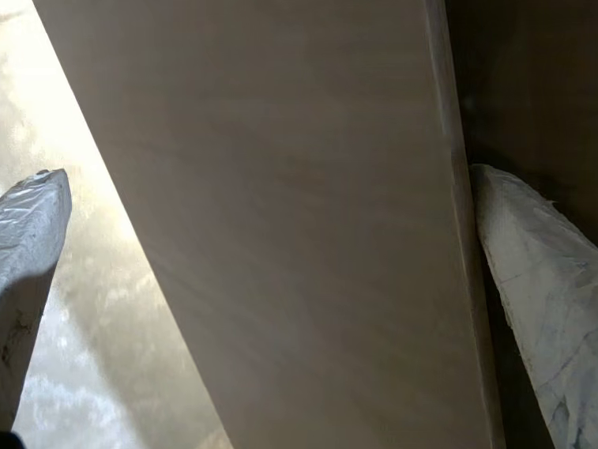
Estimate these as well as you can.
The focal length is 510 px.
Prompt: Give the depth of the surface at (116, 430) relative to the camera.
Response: The depth is 564 millimetres.

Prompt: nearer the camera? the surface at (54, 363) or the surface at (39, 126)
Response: It's the surface at (39, 126).

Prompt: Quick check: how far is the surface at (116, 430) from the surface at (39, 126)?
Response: Around 351 millimetres.

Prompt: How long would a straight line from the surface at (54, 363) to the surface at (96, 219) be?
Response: Roughly 159 millimetres.

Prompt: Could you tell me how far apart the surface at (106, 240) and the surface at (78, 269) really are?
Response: Estimated: 40 millimetres.

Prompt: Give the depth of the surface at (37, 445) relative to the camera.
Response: Depth: 516 millimetres.

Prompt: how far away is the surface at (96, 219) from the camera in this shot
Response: It's roughly 489 millimetres from the lens.

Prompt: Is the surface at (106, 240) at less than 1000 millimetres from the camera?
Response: yes

